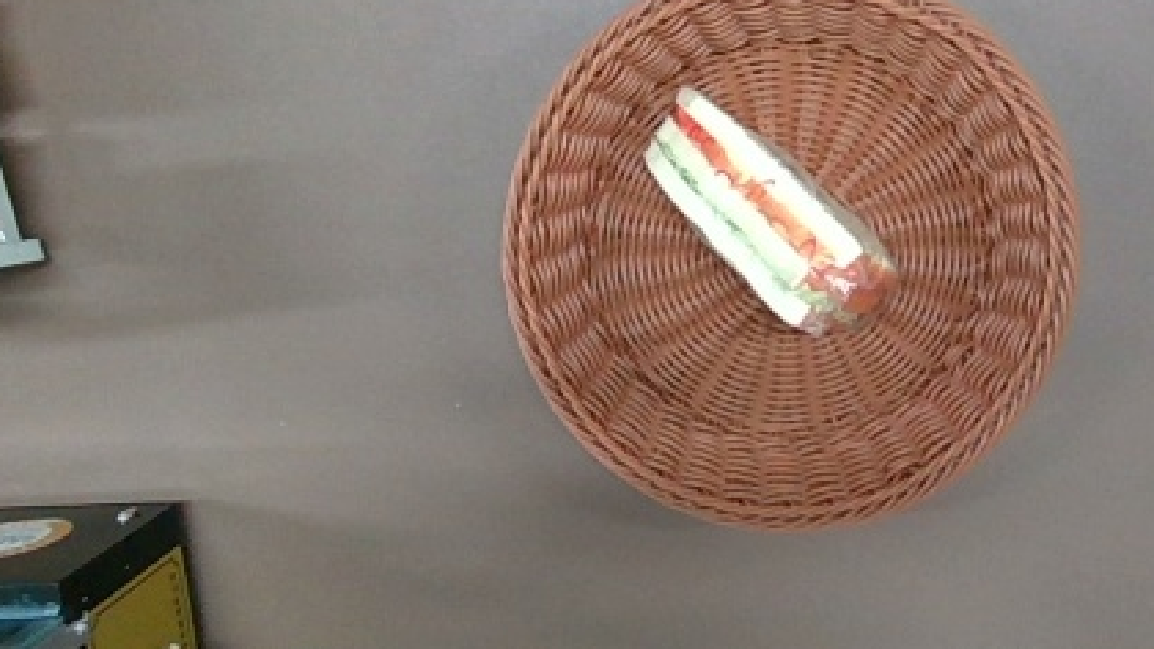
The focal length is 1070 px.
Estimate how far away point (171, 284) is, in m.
0.607
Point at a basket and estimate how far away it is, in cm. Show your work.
Position in the image: (756, 424)
Edge pixels: (587, 448), (994, 41)
Apparent size = √((994 - 587)² + (448 - 41)²) = 576 px
True size ≈ 29.2 cm
Distance = focal length · true size / apparent size = 1070 · 29.2 / 576 = 54.2 cm
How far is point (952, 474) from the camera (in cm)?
56.8
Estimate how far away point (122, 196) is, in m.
0.597
